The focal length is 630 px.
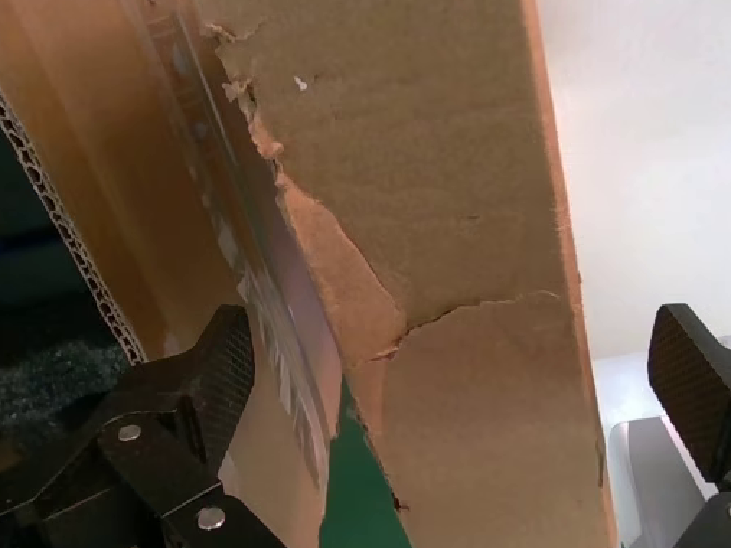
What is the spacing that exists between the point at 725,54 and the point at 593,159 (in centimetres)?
9.0

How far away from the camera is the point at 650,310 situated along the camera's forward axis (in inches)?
17.43

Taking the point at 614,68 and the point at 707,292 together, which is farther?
the point at 707,292

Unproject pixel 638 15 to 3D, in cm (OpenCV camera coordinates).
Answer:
(14.7, -14.0, 33.1)

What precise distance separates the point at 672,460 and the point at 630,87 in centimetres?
71.1

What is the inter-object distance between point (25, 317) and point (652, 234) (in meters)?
0.419

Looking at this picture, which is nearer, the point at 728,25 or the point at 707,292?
the point at 728,25

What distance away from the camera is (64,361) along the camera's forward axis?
0.377 m

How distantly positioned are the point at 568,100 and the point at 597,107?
0.018 meters

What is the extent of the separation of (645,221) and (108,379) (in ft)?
1.149

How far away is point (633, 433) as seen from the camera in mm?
934

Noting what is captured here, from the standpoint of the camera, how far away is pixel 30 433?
16.22 inches

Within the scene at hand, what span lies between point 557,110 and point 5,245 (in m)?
0.366

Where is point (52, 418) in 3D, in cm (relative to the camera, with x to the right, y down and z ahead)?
(-19.5, 9.1, 39.9)

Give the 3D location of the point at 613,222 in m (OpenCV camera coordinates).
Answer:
(0.163, -0.034, 0.403)

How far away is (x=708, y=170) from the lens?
38.0cm

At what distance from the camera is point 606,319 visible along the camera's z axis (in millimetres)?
446

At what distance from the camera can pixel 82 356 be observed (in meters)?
0.376

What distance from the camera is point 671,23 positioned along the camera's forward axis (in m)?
0.333

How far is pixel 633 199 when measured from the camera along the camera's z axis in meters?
0.393
